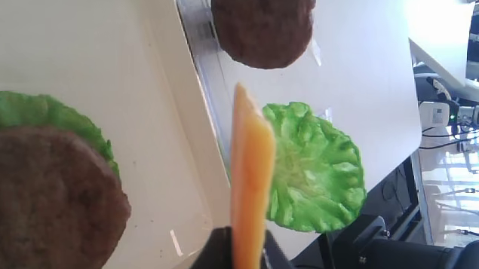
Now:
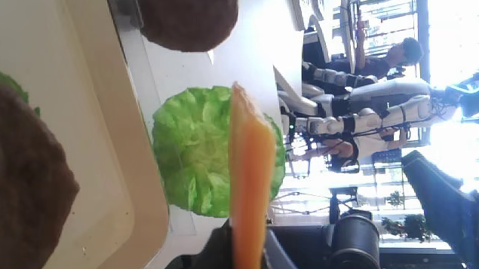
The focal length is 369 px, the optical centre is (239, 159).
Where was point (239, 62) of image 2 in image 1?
[358, 58]
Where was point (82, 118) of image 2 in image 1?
[164, 138]
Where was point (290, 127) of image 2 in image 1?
[451, 118]
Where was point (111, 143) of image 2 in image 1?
[191, 158]
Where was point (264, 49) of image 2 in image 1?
[398, 38]
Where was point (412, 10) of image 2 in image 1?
out of view
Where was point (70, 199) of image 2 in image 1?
[122, 219]
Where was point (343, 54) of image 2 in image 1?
out of view
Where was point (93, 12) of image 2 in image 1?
[174, 44]
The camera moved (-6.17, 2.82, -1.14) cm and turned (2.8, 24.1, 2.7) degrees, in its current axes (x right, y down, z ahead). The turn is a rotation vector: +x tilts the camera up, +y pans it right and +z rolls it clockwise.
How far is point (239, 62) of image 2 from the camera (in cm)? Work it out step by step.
In image 1: (358, 58)
Lens distortion: small
With the camera's turn undone = (358, 58) rotated by (-2.8, -24.1, -2.7) degrees = (194, 79)
Shift in x = 194 - 239 = -45 px
Pixels from centre = 194 - 239 = -45 px
Depth = (focal length * move right - pixels from centre * move ahead) / shift = (369 * (-6.17) - (-45) * (-1.14)) / (-45) = (-2276.73 - 51.3) / (-45) = -2328.03 / (-45) = 51.7 cm
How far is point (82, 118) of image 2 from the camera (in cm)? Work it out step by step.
In image 1: (164, 138)
Lens distortion: small
With the camera's turn undone = (164, 138) rotated by (-2.8, -24.1, -2.7) degrees = (-25, 162)
Shift in x = -25 - 82 = -107 px
Pixels from centre = -25 - 239 = -264 px
Depth = (focal length * move right - pixels from centre * move ahead) / shift = (369 * (-6.17) - (-264) * (-1.14)) / (-107) = (-2276.73 - 300.96) / (-107) = -2577.69 / (-107) = 24.1 cm
